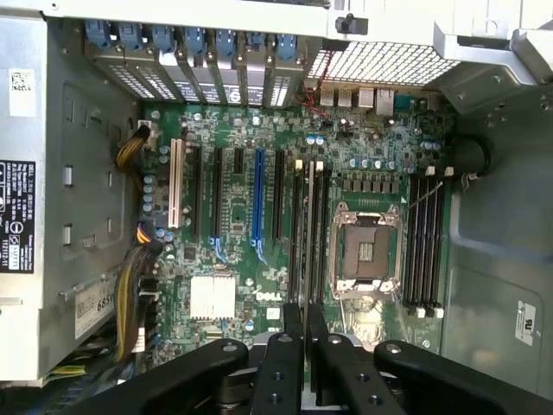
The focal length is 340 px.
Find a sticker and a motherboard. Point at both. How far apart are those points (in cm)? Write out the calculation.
Sticker: at (18, 175), depth ≈ 19.1 cm
Motherboard: at (273, 207), depth ≈ 34.7 cm
Gap across the image ≈ 14.5 cm
Depth gap = 34.7 - 19.1 = 15.6 cm
Total distance = √(gap across the image² + depth gap²) = √(14.5² + 15.6²) = 21.3 cm
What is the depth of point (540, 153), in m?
0.248
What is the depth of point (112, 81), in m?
0.275
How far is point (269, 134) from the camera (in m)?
0.347
